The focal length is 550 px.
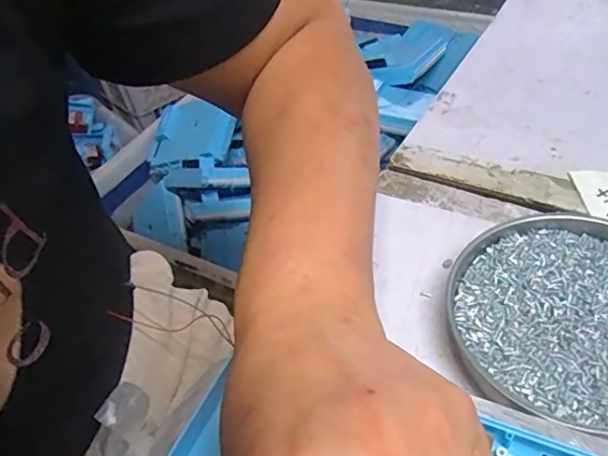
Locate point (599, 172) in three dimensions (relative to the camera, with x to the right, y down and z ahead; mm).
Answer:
(206, -39, 367)

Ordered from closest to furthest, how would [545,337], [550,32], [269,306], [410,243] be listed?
[269,306], [545,337], [410,243], [550,32]

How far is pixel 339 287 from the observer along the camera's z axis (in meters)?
0.212

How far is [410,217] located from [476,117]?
0.124 m

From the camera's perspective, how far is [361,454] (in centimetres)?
13.9

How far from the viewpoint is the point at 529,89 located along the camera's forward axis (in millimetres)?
460

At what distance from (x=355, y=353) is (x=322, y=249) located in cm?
5.5

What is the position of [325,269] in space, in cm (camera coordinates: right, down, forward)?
(0.9, 1.6, 21.7)

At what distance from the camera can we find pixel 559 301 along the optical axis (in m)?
0.299

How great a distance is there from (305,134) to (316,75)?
1.72 inches

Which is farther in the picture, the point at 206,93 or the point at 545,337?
the point at 206,93

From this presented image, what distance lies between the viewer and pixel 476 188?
381 mm

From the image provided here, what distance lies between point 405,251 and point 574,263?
4.15 inches

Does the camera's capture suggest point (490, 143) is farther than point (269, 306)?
Yes

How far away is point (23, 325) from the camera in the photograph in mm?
232

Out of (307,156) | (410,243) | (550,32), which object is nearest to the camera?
(307,156)

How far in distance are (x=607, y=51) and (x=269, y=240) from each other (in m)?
0.429

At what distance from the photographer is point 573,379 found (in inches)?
10.46

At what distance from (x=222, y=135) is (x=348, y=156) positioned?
2.164ft

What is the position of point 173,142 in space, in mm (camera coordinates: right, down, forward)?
(-212, -141, 915)

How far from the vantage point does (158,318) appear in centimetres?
40.6

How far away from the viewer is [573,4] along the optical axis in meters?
0.566

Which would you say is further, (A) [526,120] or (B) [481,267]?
(A) [526,120]
